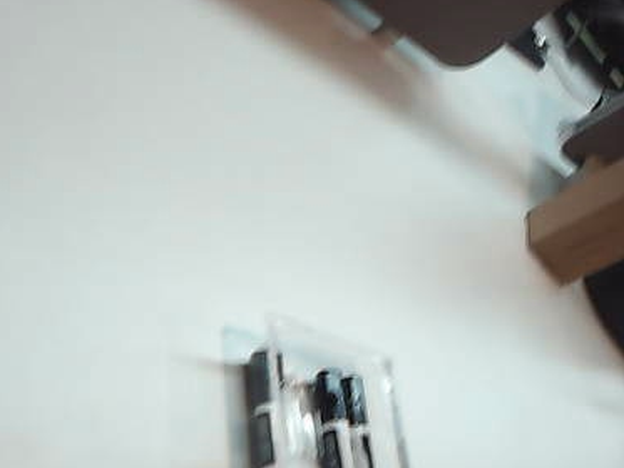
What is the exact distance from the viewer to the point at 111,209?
389 mm

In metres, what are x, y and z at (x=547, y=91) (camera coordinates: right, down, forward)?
(0.358, -0.216, 1.171)

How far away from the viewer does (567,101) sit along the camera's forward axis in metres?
1.24

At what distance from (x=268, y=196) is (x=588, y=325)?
1.528 ft

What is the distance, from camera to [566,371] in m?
0.71

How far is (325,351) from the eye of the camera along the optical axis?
0.43m

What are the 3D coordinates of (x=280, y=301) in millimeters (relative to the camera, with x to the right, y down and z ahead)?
(-19, 40, 450)

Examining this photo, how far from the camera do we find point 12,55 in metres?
0.40

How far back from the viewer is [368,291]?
528 mm

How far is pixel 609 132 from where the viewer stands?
934 millimetres

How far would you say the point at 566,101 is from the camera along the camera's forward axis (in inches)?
48.34

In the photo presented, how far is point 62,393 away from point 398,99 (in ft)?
1.65

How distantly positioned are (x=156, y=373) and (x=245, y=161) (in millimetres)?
186

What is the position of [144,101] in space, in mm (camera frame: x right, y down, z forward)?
(-98, -78, 456)

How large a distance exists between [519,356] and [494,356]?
1.81 inches

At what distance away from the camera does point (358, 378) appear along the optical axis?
0.43 meters

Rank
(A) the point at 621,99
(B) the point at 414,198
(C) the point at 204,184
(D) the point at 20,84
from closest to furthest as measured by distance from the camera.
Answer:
(D) the point at 20,84 → (C) the point at 204,184 → (B) the point at 414,198 → (A) the point at 621,99

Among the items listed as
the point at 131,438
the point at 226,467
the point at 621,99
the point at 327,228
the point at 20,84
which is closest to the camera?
the point at 131,438

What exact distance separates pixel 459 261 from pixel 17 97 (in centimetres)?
39.8

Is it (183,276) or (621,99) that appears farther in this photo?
(621,99)

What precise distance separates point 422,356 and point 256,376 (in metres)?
0.18

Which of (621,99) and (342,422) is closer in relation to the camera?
(342,422)

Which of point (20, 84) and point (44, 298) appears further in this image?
point (20, 84)
